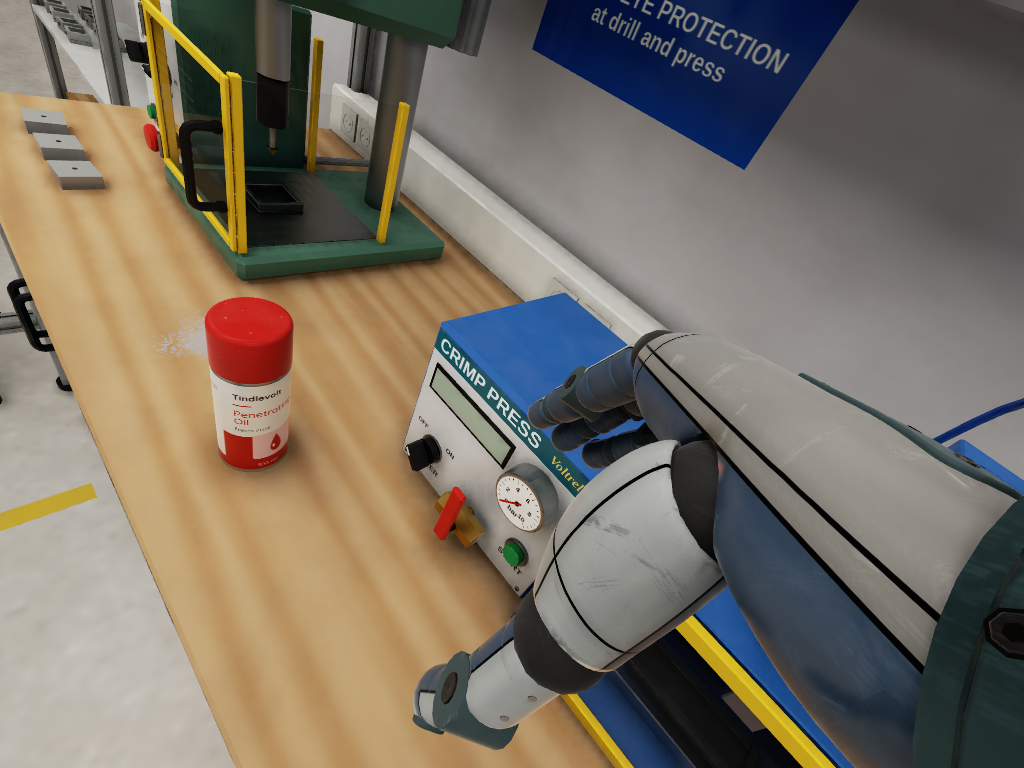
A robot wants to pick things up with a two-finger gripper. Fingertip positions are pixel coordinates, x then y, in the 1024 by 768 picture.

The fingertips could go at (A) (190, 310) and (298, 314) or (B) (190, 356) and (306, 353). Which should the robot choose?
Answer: B

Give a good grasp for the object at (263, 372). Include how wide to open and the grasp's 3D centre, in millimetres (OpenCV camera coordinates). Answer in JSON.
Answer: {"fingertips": [[191, 346], [304, 348]], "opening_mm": 85, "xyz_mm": [-226, -31, 387]}

